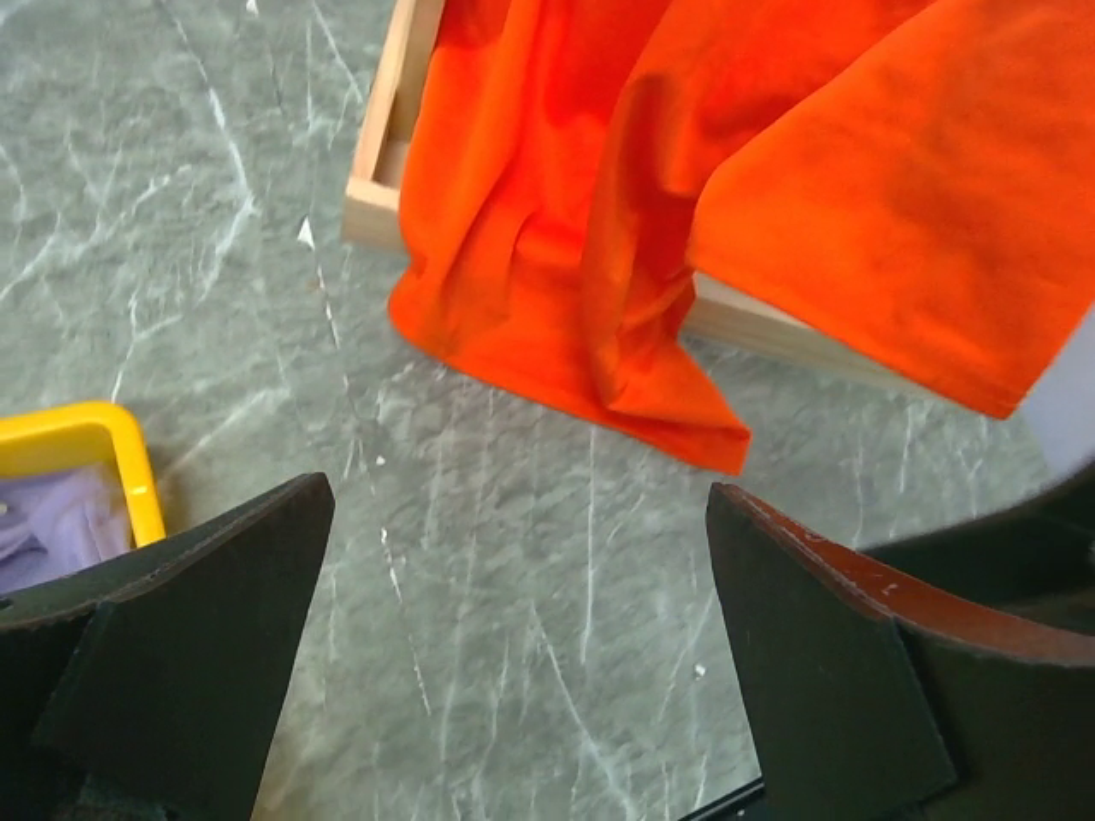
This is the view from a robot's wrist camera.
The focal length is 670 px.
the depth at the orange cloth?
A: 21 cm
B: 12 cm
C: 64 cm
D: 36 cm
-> A: 21 cm
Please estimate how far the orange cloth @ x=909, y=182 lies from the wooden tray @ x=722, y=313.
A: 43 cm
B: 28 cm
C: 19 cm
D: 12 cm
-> B: 28 cm
